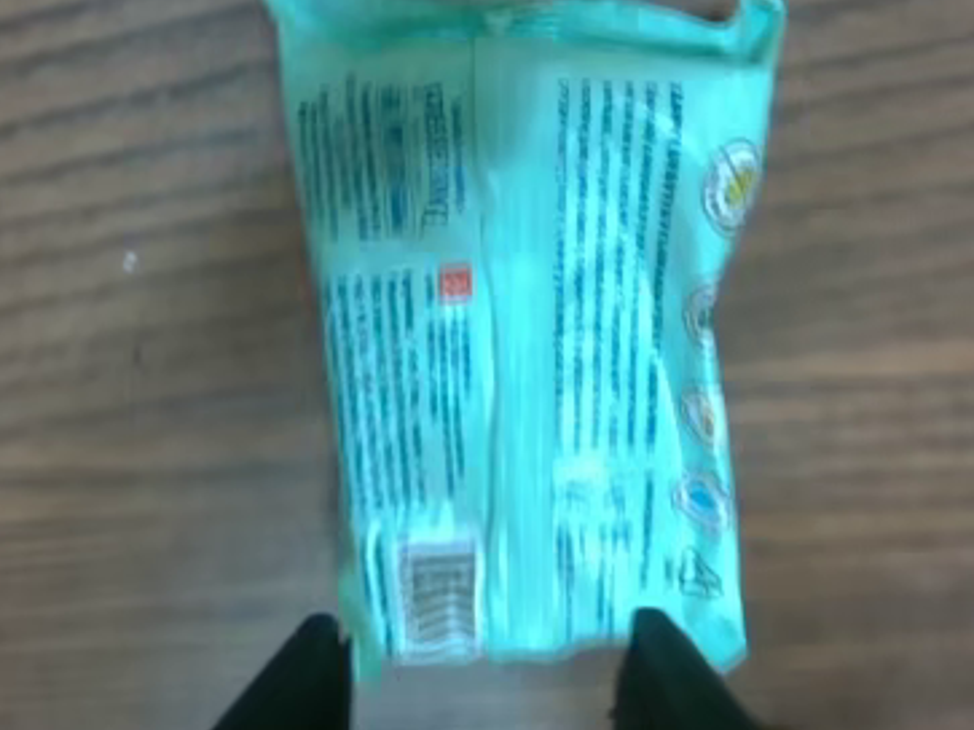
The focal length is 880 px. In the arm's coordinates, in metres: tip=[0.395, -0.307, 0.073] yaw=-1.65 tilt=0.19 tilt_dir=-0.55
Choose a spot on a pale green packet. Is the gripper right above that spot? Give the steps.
Pale green packet: pixel (529, 135)
Going straight down, the gripper lands at: (435, 469)
Error right in the image ~ 0.013 m
Error up in the image ~ 0.053 m
Image right, in the arm's axes = (cos(yaw), sin(yaw)) = (cos(-1.65), sin(-1.65)) = (-0.079, -0.997)
Image up, in the arm's axes = (-sin(yaw), cos(yaw)) = (0.997, -0.079)
Move = error right * image right + error up * image up = 0.013 * (-0.079, -0.997) + 0.053 * (0.997, -0.079) = (0.052, -0.017) m
Goal = tip + move = (0.395, -0.307) + (0.052, -0.017) = (0.447, -0.324) m
Distance to move = sqrt(0.052**2 + (-0.017)**2) = 0.055 m
Lined up (within 0.02 m)? 0.055 >= 0.02, so no
